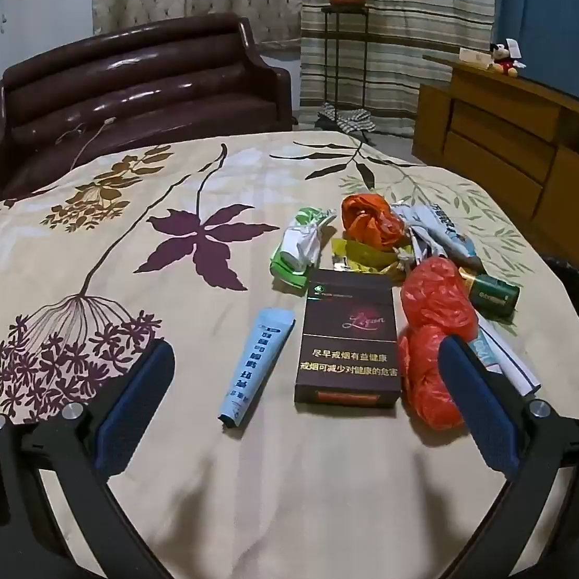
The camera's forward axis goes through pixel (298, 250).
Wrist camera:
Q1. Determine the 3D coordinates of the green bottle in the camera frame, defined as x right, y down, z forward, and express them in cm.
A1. (13.4, 2.9, 19.8)

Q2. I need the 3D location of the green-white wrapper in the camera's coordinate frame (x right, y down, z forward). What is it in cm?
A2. (-0.3, -0.8, 23.3)

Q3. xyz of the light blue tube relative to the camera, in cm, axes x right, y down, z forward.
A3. (-2.6, 6.2, 16.6)

